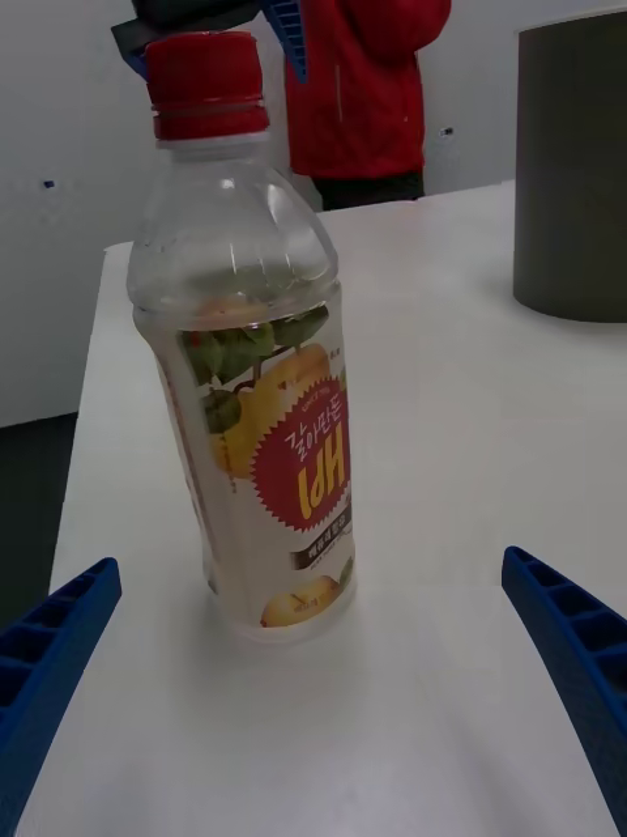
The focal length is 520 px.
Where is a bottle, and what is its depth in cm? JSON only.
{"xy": [241, 304], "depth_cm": 13.8}
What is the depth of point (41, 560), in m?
1.277
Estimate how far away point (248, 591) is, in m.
0.196
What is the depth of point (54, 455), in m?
1.677
